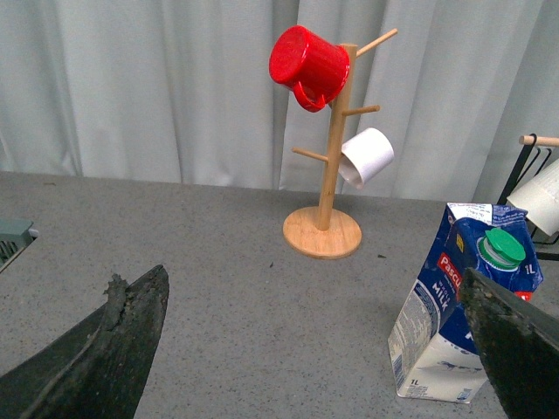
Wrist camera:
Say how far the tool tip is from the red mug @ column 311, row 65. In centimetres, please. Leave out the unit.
33.3
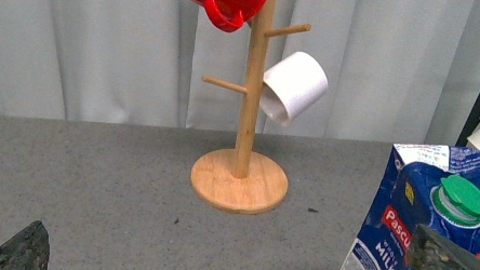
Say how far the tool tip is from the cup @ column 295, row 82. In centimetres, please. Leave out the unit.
43.2
